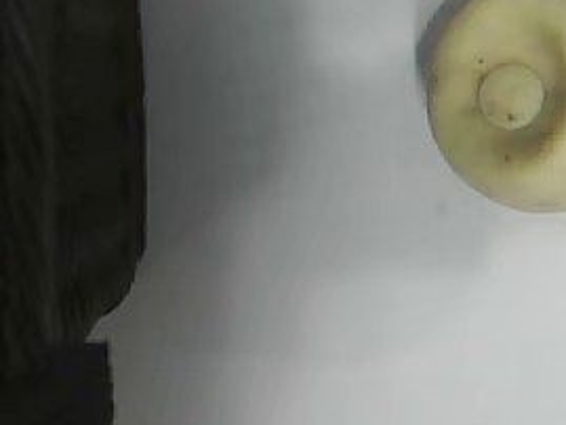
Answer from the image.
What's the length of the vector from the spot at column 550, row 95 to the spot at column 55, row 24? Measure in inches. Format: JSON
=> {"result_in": 4.7}
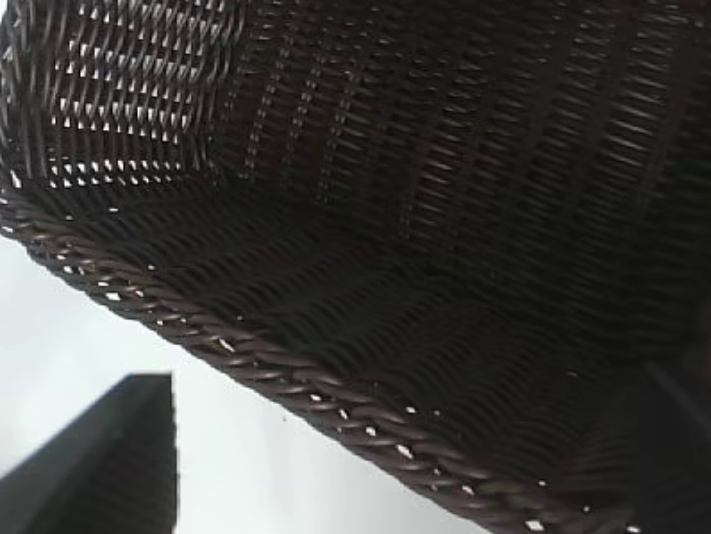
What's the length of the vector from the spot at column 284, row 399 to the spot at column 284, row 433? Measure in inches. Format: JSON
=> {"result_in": 4.3}
